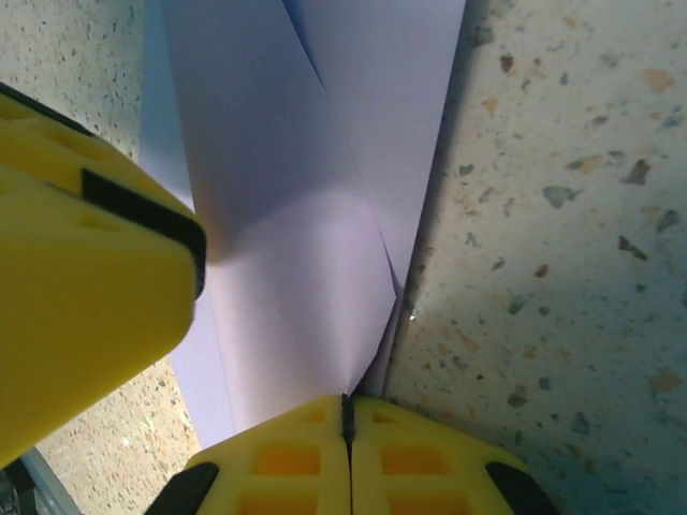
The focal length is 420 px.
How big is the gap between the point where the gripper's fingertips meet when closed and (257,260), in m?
0.043

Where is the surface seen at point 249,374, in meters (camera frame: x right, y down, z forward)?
(-0.026, 0.030, 0.113)

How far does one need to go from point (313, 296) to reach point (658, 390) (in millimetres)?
62

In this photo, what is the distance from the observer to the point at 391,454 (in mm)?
70

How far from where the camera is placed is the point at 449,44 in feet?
0.218

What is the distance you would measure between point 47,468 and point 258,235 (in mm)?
280

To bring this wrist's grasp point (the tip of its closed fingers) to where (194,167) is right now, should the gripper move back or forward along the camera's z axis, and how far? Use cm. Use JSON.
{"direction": "forward", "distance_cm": 1.9}

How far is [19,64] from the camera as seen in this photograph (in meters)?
0.172

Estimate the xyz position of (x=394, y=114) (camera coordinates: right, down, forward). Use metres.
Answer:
(0.009, -0.026, 0.074)

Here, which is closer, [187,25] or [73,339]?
[73,339]

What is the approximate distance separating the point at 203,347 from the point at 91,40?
0.104 m

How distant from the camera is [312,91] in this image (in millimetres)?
83

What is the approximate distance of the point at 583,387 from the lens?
6.4cm

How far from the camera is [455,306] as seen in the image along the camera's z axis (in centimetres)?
7.5

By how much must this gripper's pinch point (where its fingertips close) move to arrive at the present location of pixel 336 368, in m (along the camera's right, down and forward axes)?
(-0.003, -0.011, 0.000)

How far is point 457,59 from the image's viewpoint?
0.218 feet

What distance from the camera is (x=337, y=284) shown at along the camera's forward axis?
88 mm

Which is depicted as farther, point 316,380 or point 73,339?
point 316,380

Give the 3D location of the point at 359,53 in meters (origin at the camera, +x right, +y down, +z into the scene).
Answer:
(0.003, -0.038, 0.076)

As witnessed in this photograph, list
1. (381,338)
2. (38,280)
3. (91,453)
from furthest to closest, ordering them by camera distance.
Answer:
1. (91,453)
2. (381,338)
3. (38,280)

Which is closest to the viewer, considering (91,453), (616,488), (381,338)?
(616,488)

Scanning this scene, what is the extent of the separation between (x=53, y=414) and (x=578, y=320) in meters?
0.071

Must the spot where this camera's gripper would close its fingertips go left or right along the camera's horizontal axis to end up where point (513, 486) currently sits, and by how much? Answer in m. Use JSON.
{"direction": "right", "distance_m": 0.021}

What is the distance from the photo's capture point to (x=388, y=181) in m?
0.077

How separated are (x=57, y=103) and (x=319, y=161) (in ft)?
0.436

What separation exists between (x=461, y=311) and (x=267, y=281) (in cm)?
4.7
